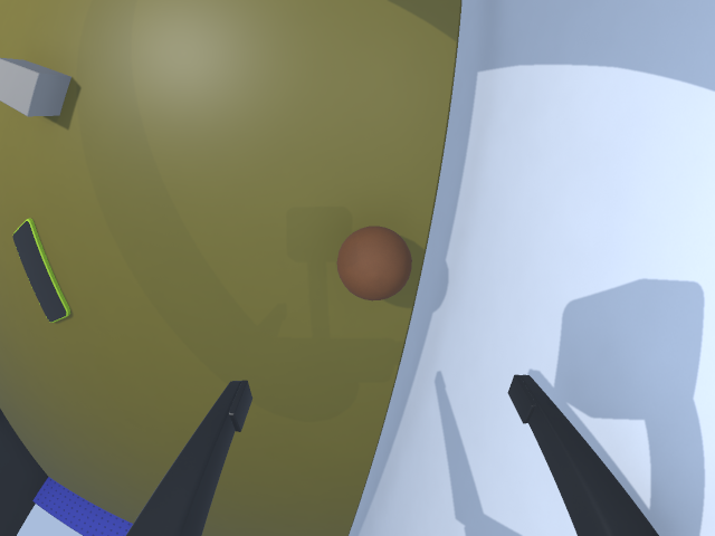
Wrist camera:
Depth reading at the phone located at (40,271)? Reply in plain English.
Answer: 26.3 cm or so.
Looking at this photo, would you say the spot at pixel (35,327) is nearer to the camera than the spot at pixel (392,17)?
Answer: No
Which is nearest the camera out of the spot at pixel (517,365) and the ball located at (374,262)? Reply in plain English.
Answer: Should be the spot at pixel (517,365).
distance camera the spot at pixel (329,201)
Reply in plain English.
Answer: Maybe 25.0 cm.
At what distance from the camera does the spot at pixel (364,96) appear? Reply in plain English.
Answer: Maybe 22.0 cm.
